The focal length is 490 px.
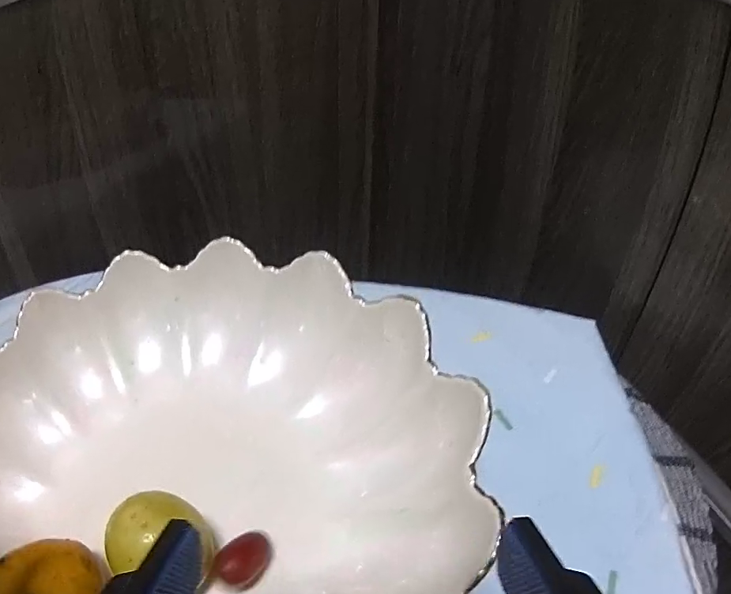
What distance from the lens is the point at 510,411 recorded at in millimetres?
272

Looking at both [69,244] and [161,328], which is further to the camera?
[69,244]

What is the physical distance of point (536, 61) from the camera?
34.0 centimetres

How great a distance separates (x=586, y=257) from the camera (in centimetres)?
36.3

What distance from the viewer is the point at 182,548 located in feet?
0.298

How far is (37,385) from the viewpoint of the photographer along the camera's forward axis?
23.4cm

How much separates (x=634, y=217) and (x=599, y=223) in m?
0.034

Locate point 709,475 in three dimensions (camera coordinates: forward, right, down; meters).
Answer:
(0.289, 0.269, 0.122)

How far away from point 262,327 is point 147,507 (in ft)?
0.428

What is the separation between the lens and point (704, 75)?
0.743ft

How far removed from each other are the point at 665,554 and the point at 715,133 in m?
0.248

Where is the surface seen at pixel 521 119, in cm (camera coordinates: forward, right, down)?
(37.8, 12.9, -15.3)

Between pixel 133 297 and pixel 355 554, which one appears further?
pixel 133 297

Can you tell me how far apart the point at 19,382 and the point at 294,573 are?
190mm

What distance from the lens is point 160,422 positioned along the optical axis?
0.833 feet

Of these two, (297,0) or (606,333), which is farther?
(297,0)

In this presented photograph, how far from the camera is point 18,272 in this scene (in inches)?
16.48
